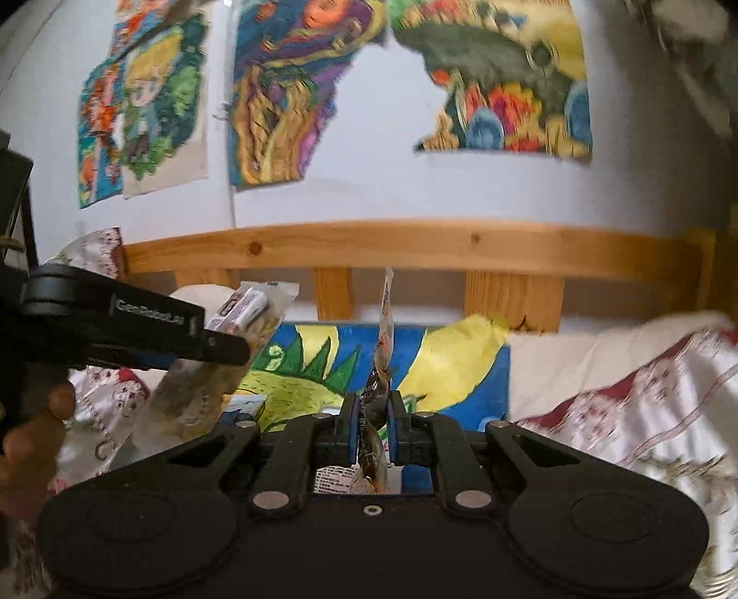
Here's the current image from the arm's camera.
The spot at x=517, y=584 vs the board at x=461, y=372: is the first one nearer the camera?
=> Yep.
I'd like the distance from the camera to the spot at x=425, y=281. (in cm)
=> About 39.8 cm from the camera.
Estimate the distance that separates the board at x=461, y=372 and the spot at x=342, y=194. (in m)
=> Looks like 0.282 m.
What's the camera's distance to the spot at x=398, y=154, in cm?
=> Somewhere near 40.6 cm.
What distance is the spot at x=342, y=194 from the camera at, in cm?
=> Close to 44.3 cm.
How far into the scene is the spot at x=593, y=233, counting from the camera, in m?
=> 0.313 m.
